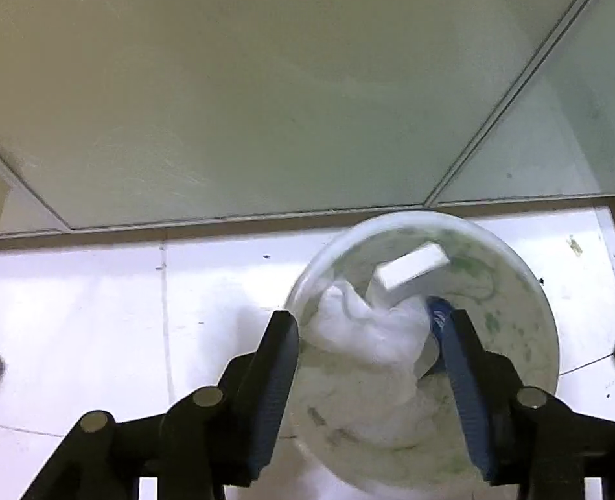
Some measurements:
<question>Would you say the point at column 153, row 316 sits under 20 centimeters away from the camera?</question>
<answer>nope</answer>
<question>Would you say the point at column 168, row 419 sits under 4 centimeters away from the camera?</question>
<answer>nope</answer>
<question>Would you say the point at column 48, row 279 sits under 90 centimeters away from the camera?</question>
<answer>yep</answer>
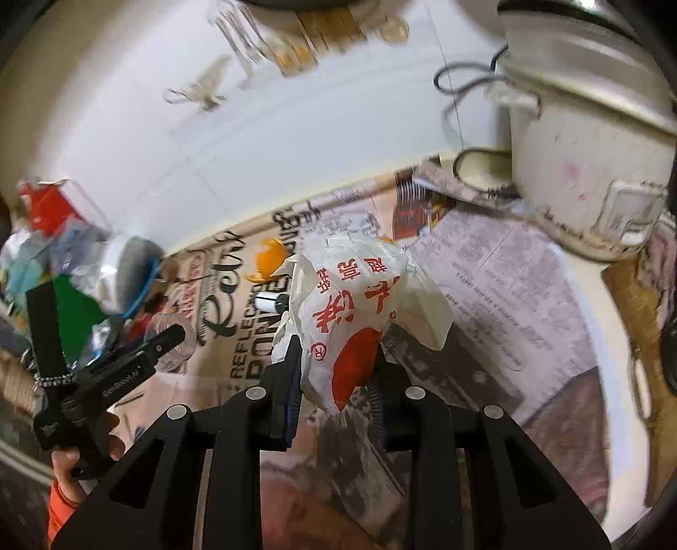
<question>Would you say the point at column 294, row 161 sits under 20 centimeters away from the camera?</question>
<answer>nope</answer>
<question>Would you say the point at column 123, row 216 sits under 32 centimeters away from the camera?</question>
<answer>nope</answer>
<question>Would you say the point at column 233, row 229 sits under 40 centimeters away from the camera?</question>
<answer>nope</answer>
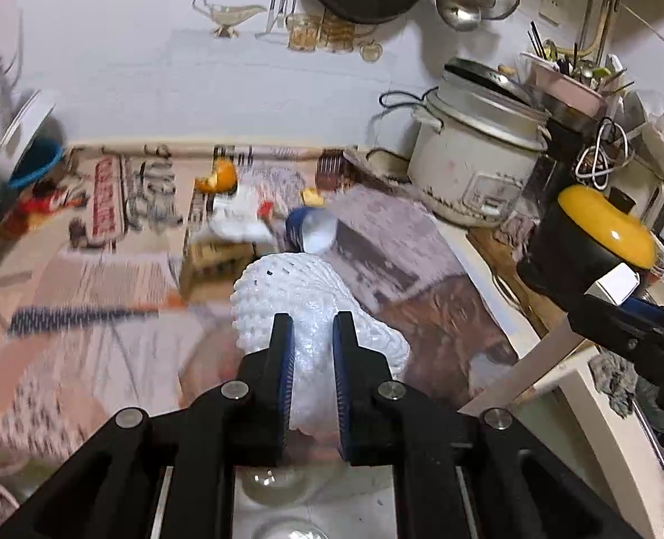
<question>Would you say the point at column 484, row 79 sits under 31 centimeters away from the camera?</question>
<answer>nope</answer>
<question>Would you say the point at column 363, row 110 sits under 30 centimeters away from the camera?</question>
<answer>nope</answer>
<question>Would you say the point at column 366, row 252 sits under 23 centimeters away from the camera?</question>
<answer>nope</answer>
